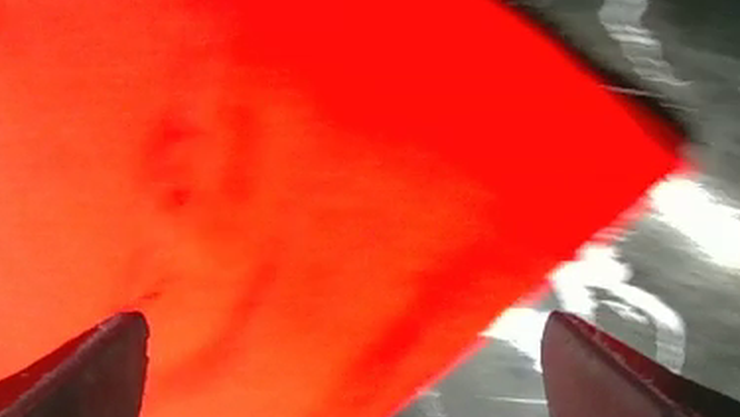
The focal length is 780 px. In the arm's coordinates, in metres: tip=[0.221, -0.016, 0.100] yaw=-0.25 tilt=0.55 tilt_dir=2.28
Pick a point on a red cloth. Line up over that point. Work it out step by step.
Red cloth: pixel (87, 48)
Going straight down, the gripper lands at: (490, 139)
Error right in the picture ≈ -0.146 m
Error up in the picture ≈ 0.005 m
Picture right, in the arm's axes = (cos(yaw), sin(yaw)) = (cos(-0.25), sin(-0.25)) = (0.969, -0.247)
Picture up, in the arm's axes = (-sin(yaw), cos(yaw)) = (0.247, 0.969)
Move = error right * picture right + error up * picture up = -0.146 * (0.969, -0.247) + 0.005 * (0.247, 0.969) = (-0.140, 0.041) m
Goal = tip + move = (0.221, -0.016) + (-0.140, 0.041) = (0.081, 0.025) m
Distance to move = sqrt((-0.140)^2 + 0.041^2) = 0.146 m
Lined up before moving (within 0.02 m)? 0.146 >= 0.02, so no
